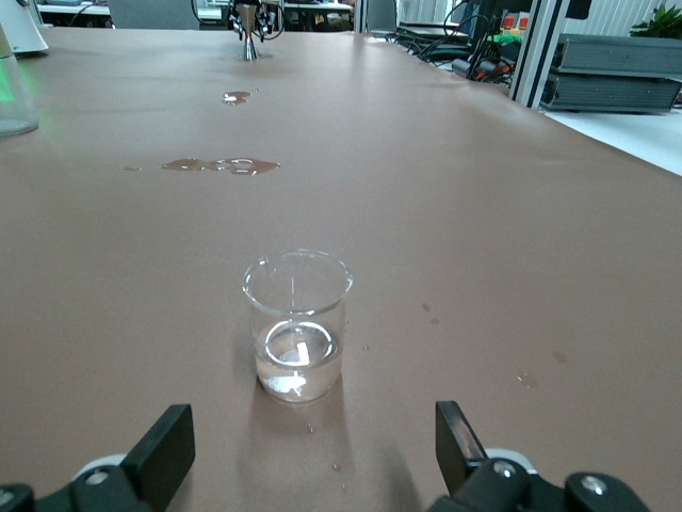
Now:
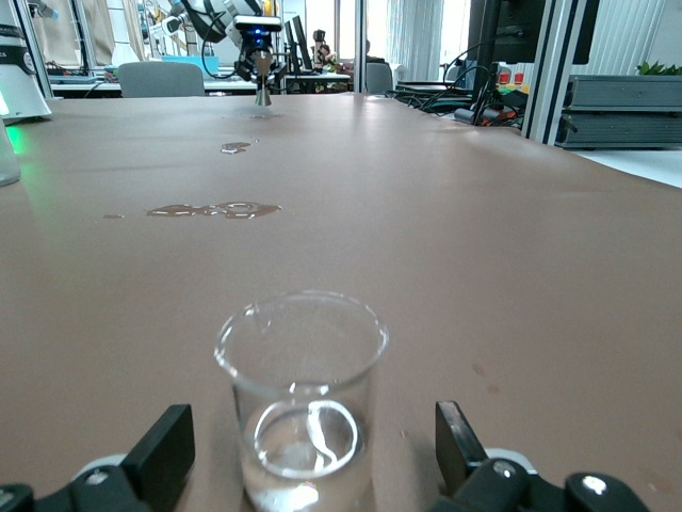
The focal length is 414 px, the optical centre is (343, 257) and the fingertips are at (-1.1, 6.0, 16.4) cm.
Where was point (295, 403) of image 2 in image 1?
[292, 322]
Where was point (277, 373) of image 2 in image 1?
[278, 304]
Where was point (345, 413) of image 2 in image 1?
[324, 331]
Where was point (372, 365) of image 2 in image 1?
[344, 300]
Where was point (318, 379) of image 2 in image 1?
[307, 309]
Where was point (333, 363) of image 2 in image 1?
[317, 299]
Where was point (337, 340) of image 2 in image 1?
[321, 282]
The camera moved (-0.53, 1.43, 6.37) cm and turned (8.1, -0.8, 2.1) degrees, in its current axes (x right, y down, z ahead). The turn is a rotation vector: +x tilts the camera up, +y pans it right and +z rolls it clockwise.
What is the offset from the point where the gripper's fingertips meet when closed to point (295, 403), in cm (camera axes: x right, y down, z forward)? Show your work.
Match in image 1: (292, 322)
Lens distortion: small, but the parallax is too slight for a reliable depth
Depth ~ 17.7 cm
Right of the camera = (x - centre x) * depth / focal length = (295 - 343) * 17.7 / 414 = -2.1 cm
Down from the camera = (y - centre y) * depth / focal length = (403 - 257) * 17.7 / 414 = 6.2 cm
From the fingertips = (right, down, depth) - fingertips = (-2.1, 6.2, 17.7) - (-1.1, 6.0, 16.4) = (-1.0, 0.2, 1.3) cm
Between the fingers? maybe
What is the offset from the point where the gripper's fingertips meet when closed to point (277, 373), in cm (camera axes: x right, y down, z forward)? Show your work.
Match in image 1: (278, 304)
Lens distortion: small
Without the rotation = (278, 304) rotated by (-8.1, 0.8, -2.1) degrees = (285, 367)
Shift in x = 285 - 277 = 8 px, too small to triangulate
Depth ~ 19.6 cm
Right of the camera = (x - centre x) * depth / focal length = (277 - 343) * 19.6 / 414 = -3.1 cm
Down from the camera = (y - centre y) * depth / focal length = (373 - 257) * 19.6 / 414 = 5.5 cm
From the fingertips = (right, down, depth) - fingertips = (-3.1, 5.5, 19.6) - (-1.1, 6.0, 16.4) = (-2.0, -0.5, 3.2) cm
Between the fingers? no
